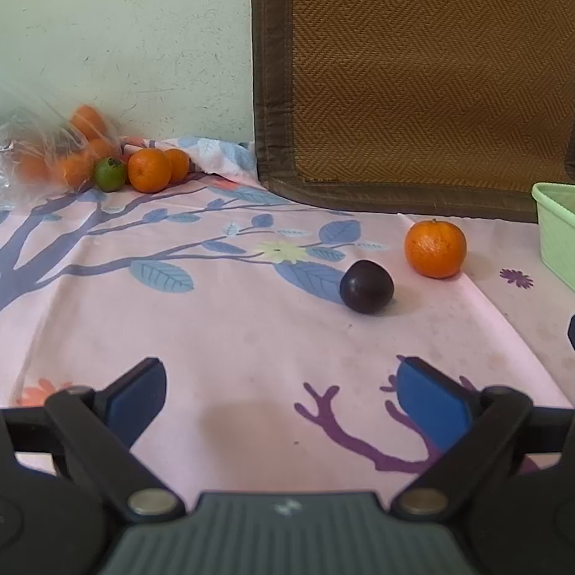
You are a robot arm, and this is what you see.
Could you tell me the width of the dark purple plum seen at [366, 285]? Answer in cm. Approximately 2.9 cm
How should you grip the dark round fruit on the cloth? Gently, so it doesn't bruise
Order the small orange seen at [434, 247] and the dark purple plum seen at [366, 285] by distance to the camera: which is closest? The dark purple plum
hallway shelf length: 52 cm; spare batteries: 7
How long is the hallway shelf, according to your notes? 52 cm
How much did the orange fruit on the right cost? I can't tell its price from the photo.
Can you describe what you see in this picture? A gripper with blue pads faces a pink patterned cloth holding a dark round fruit and an orange one, with more fruit and a plastic bag at the back left, a brown woven mat behind and a light green container at the right edge.
